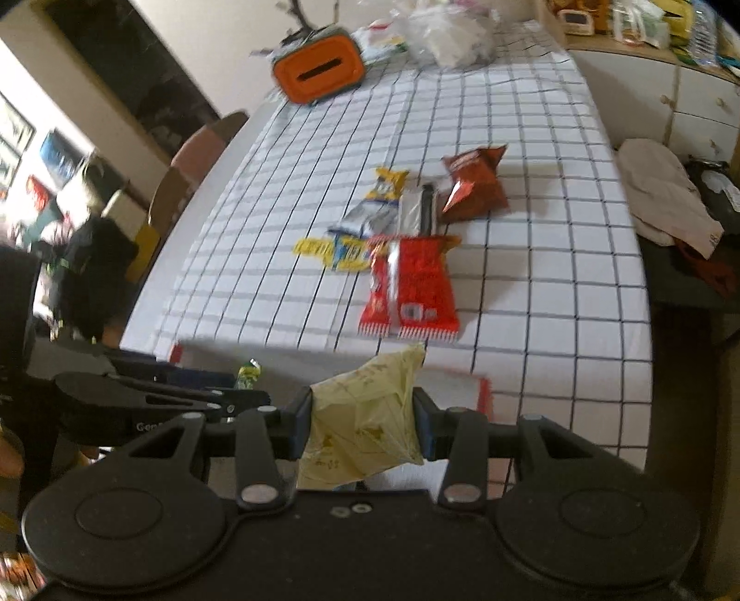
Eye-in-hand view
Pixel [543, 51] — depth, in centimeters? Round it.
49 centimeters
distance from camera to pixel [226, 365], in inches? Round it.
13 inches
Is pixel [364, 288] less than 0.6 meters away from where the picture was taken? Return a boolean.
true
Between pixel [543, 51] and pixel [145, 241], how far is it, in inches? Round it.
83 inches
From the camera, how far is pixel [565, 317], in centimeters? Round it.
28 centimeters
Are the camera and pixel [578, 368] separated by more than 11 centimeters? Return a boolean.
true
